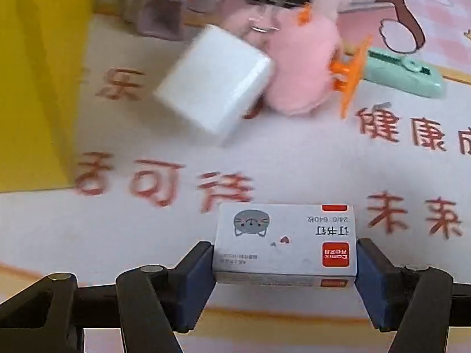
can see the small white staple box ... true
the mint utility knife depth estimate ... 28 centimeters
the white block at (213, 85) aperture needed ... 5 centimeters
